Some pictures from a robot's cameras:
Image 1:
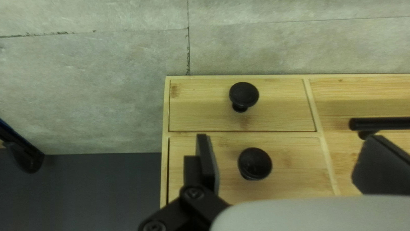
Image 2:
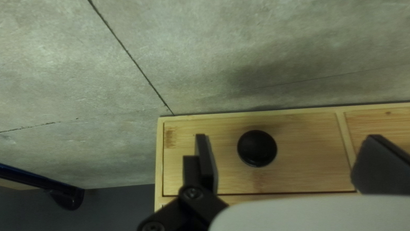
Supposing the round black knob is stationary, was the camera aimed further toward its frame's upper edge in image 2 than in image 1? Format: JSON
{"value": "yes"}
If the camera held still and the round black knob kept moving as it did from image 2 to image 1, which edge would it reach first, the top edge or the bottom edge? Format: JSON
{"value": "the top edge"}
